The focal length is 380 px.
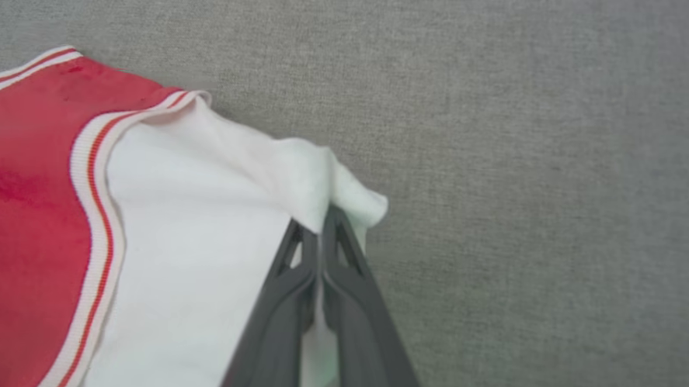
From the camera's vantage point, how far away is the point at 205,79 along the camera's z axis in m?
0.183

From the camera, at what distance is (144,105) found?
0.569 ft

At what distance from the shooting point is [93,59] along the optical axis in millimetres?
192

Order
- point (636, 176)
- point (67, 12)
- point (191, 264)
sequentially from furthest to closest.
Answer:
1. point (67, 12)
2. point (636, 176)
3. point (191, 264)

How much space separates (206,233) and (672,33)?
0.738 ft

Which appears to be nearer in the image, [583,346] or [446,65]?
[583,346]

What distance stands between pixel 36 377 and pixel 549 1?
289 millimetres

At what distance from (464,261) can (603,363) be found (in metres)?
0.061

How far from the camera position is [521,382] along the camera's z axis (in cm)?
14.2

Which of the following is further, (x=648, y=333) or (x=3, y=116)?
(x=3, y=116)

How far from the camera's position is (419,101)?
172 mm

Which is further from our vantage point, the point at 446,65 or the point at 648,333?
the point at 446,65

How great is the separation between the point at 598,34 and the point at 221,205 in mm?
185

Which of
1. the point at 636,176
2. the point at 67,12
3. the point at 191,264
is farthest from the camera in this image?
the point at 67,12

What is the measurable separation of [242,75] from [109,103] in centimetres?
6.8

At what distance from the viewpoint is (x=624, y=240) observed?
0.153 metres

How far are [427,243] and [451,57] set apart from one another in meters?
0.088

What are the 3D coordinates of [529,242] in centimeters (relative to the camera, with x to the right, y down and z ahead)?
(7.3, 1.9, 15.4)

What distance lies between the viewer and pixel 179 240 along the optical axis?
0.460 feet

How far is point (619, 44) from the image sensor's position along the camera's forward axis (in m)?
0.178

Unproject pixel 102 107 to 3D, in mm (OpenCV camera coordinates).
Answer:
(-118, -42, 174)

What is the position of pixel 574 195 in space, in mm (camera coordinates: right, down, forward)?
(93, 1, 159)

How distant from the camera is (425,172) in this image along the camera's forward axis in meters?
0.163
